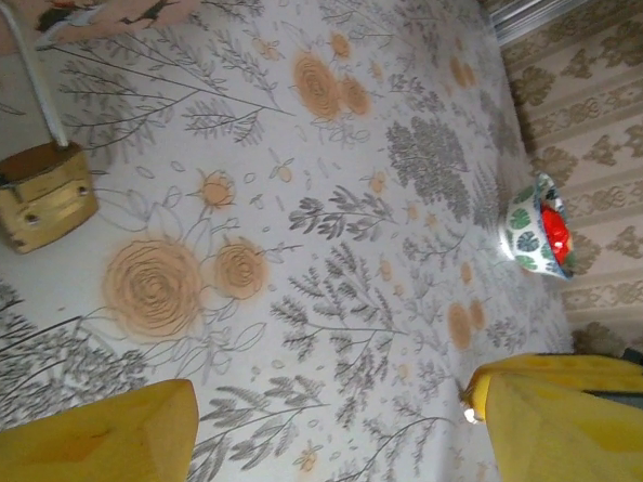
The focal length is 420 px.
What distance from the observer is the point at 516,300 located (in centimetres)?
46.4

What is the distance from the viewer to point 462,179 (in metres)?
0.427

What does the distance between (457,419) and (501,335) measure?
0.428ft

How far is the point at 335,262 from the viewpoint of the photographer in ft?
0.820

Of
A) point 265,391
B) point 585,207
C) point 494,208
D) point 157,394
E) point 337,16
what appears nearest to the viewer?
point 157,394

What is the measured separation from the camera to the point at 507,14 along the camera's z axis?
0.680 meters

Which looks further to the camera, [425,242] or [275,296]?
[425,242]

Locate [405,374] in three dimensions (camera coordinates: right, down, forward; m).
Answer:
(0.056, 0.088, 0.277)

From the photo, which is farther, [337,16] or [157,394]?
[337,16]

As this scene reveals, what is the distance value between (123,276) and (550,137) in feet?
2.297

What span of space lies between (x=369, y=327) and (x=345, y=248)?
2.02 inches

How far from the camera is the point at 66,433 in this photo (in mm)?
73

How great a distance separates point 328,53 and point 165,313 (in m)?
0.216

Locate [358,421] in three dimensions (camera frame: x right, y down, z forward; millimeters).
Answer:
(21, 101, 234)

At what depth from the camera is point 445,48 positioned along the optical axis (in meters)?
0.476

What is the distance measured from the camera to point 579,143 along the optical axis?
639 mm

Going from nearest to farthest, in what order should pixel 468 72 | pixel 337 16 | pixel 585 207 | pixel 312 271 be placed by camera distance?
1. pixel 312 271
2. pixel 337 16
3. pixel 468 72
4. pixel 585 207

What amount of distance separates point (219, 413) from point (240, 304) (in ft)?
0.154

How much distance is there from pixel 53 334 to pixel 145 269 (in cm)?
3.9

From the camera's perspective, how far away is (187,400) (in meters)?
0.091

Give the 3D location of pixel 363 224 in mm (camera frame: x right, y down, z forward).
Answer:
(28, -11, 281)

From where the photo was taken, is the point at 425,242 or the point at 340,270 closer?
the point at 340,270

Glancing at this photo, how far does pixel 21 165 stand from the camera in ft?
0.404
